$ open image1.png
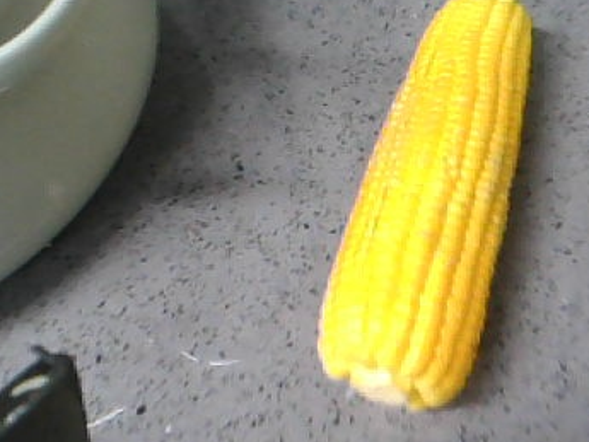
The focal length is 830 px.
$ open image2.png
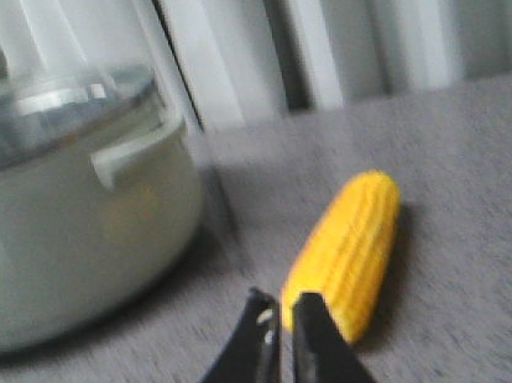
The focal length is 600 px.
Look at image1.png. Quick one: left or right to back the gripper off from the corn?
left
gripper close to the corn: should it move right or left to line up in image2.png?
right
